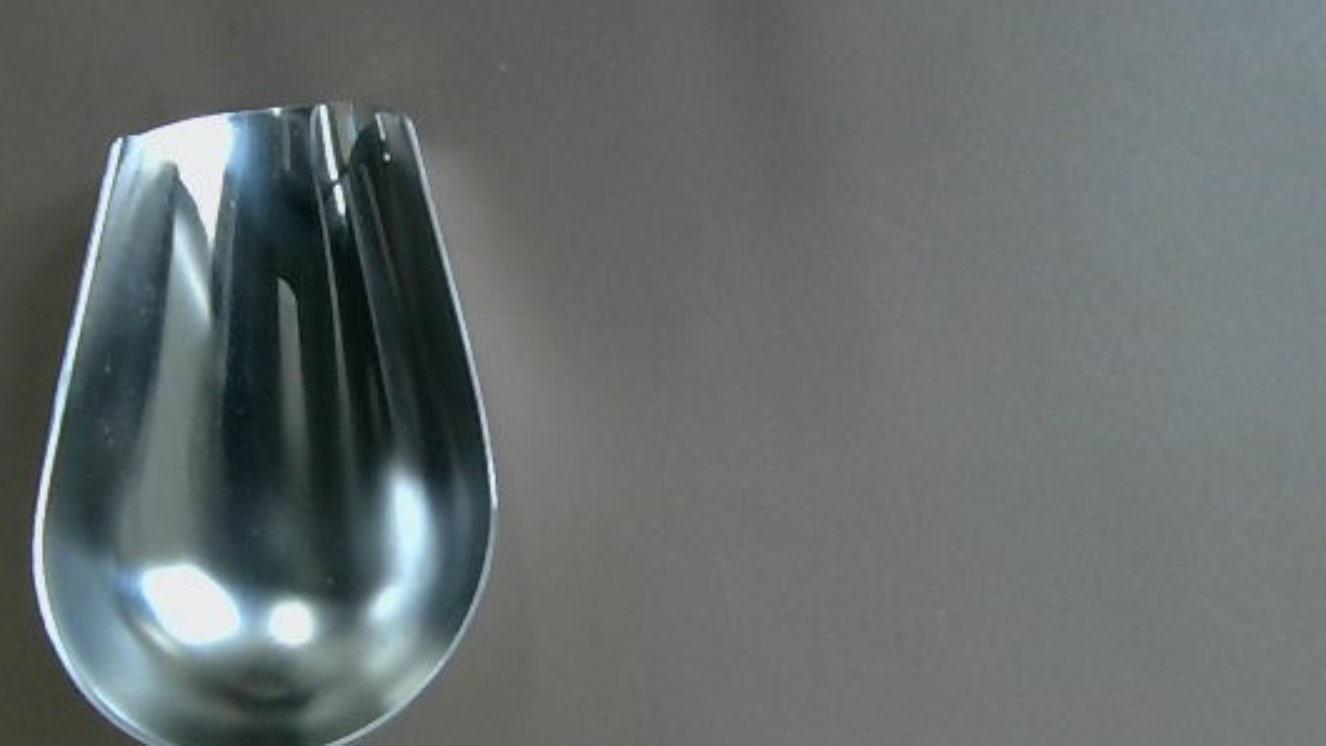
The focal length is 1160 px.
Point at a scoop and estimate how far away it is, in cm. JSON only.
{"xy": [266, 504], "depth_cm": 25.3}
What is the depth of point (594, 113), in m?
0.270
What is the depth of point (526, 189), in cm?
27.1
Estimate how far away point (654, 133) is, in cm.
26.8
